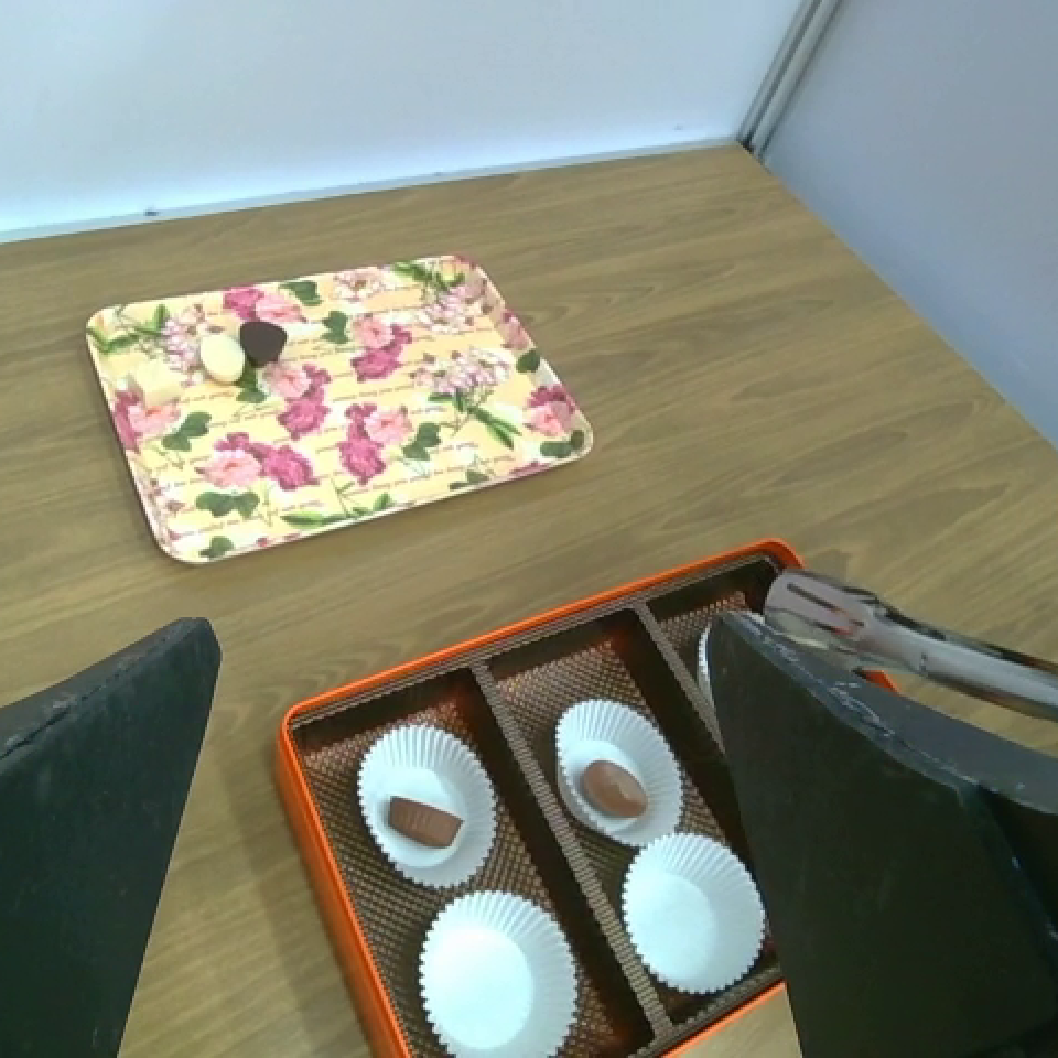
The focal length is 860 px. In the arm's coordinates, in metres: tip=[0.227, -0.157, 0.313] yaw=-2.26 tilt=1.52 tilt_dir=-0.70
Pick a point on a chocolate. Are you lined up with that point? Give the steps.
Chocolate: pixel (433, 827)
Where the gripper would land if it went straight down: (339, 954)
Error right in the image: about 0.041 m
Error up in the image: about 0.060 m
Image right, in the arm's axes = (cos(yaw), sin(yaw)) = (cos(-2.26), sin(-2.26)) = (-0.636, -0.772)
Image up, in the arm's axes = (-sin(yaw), cos(yaw)) = (0.772, -0.636)
Move = error right * image right + error up * image up = 0.041 * (-0.636, -0.772) + 0.060 * (0.772, -0.636) = (0.020, -0.070) m
Goal = tip + move = (0.227, -0.157) + (0.020, -0.070) = (0.247, -0.227) m
Distance to move = sqrt(0.020^2 + (-0.070)^2) = 0.073 m
Lined up (within 0.02 m)? 0.073 >= 0.02, so no
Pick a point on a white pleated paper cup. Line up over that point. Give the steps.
White pleated paper cup: pixel (497, 959)
Where the gripper would land if it went straight down: (339, 954)
Error right in the image: about 0.072 m
Error up in the image: about 0.001 m
Image right, in the arm's axes = (cos(yaw), sin(yaw)) = (cos(-2.26), sin(-2.26)) = (-0.636, -0.772)
Image up, in the arm's axes = (-sin(yaw), cos(yaw)) = (0.772, -0.636)
Move = error right * image right + error up * image up = 0.072 * (-0.636, -0.772) + 0.001 * (0.772, -0.636) = (-0.045, -0.056) m
Goal = tip + move = (0.227, -0.157) + (-0.045, -0.056) = (0.182, -0.213) m
Distance to move = sqrt((-0.045)^2 + (-0.056)^2) = 0.072 m
Lined up to begin with (within 0.02 m)? 0.072 >= 0.02, so no
